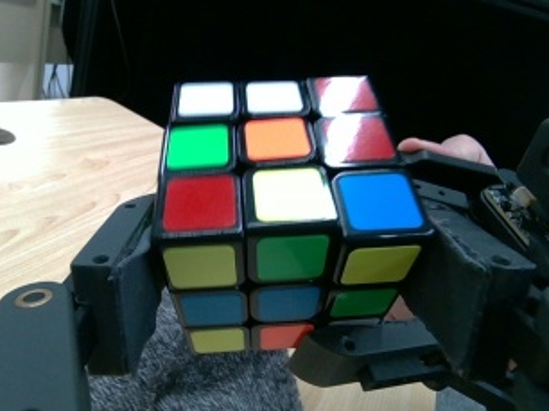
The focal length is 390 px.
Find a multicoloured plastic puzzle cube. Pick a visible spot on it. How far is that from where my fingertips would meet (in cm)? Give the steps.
Where the fingertips would meet: pixel (274, 222), depth ≈ 11.2 cm
Multicoloured plastic puzzle cube: pixel (291, 227), depth ≈ 8.0 cm
Forward = object depth - fingertip depth = 8.0 - 11.2 = -3.2 cm
Right of the fingertips ≈ 0.1 cm
Down from the fingertips ≈ 0.0 cm
Total distance = √(forward² + right² + down²) = √((-3.2)² + 0.1² + 0.0²) = 3.2 cm
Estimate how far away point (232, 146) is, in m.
0.096
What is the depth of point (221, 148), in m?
0.096
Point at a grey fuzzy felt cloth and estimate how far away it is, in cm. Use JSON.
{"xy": [228, 390], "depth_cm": 23.1}
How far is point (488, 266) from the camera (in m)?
0.065
